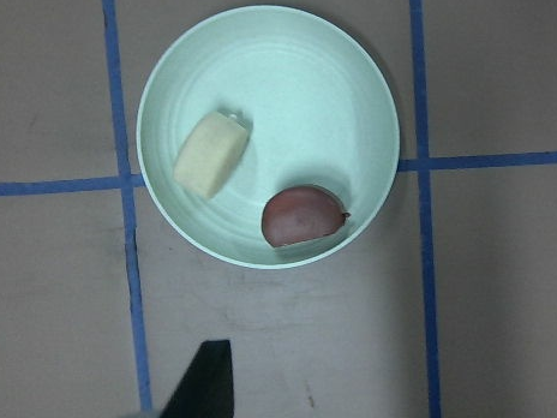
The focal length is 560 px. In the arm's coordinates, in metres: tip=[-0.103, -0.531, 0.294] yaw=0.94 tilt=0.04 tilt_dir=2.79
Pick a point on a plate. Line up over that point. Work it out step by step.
Plate: at (277, 67)
Spot straight below the gripper: (374, 199)
Gap right in the image ~ -0.077 m
Gap up in the image ~ 0.104 m
Image right, in the arm's axes = (cos(yaw), sin(yaw)) = (cos(0.94), sin(0.94)) = (0.590, 0.808)
Image up, in the arm's axes = (-sin(yaw), cos(yaw)) = (-0.808, 0.590)
Move = gap right * image right + gap up * image up = -0.077 * (0.590, 0.808) + 0.104 * (-0.808, 0.590) = (-0.129, -0.001) m
Target = tip + move = (-0.103, -0.531) + (-0.129, -0.001) = (-0.232, -0.532) m
Length of the move = sqrt((-0.129)**2 + (-0.001)**2) = 0.129 m
Lined up to begin with (within 0.02 m)? 0.129 >= 0.02, so no
